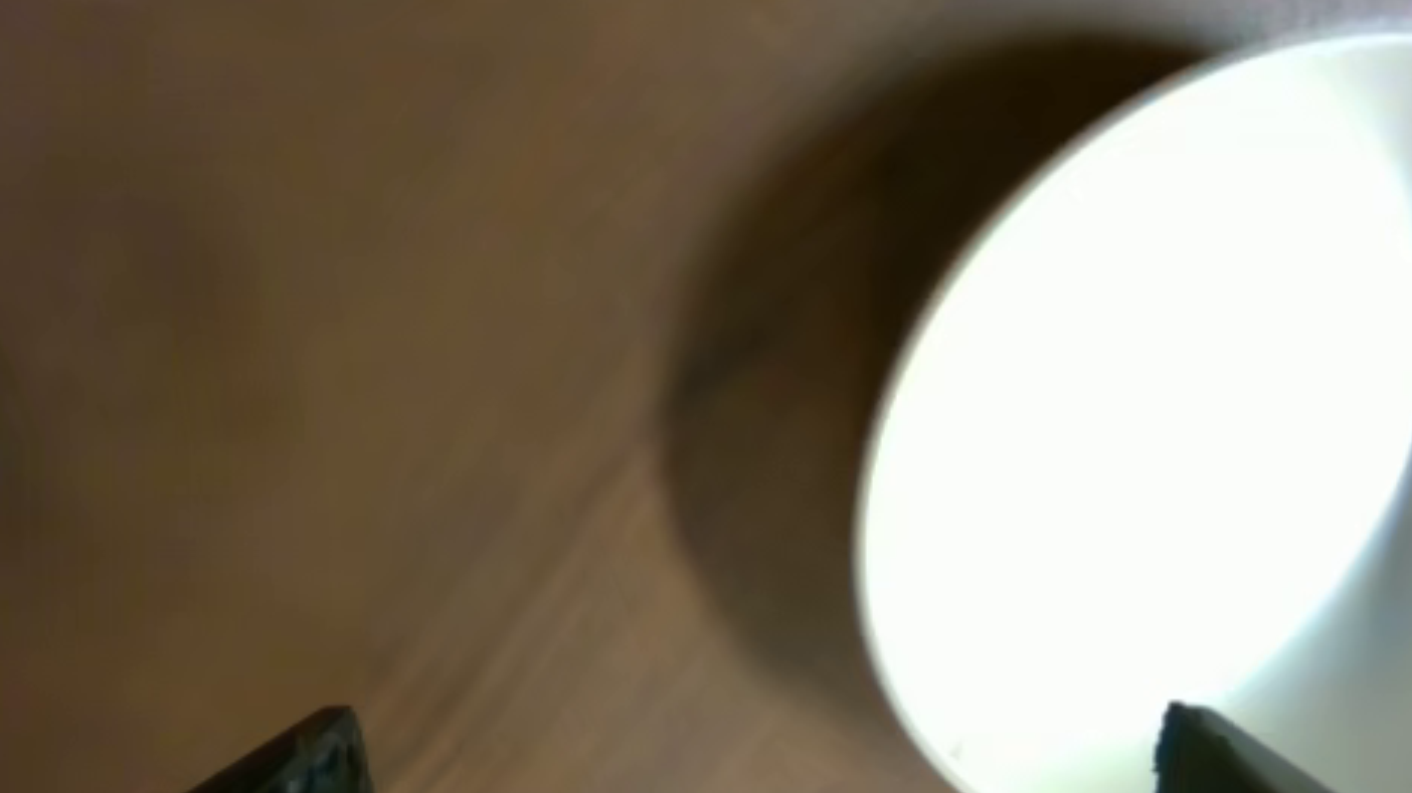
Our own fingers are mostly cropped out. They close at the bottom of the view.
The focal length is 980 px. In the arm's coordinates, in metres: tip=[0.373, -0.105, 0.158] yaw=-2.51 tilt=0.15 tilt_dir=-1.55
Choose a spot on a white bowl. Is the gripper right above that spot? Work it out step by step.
White bowl: pixel (1289, 462)
Going straight down, the gripper lands at: (690, 343)
Gap right in the image ≈ 0.173 m
Gap up in the image ≈ -0.038 m
Image right, in the arm's axes = (cos(yaw), sin(yaw)) = (cos(-2.51), sin(-2.51)) = (-0.807, -0.590)
Image up, in the arm's axes = (-sin(yaw), cos(yaw)) = (0.590, -0.807)
Move = gap right × image right + gap up × image up = 0.173 × (-0.807, -0.590) + (-0.038) × (0.590, -0.807) = (-0.162, -0.071) m
Goal = tip + move = (0.373, -0.105) + (-0.162, -0.071) = (0.211, -0.176) m
Distance to move = √((-0.162)² + (-0.071)²) = 0.177 m
Lined up (within 0.02 m)? 0.177 ≥ 0.02, so no
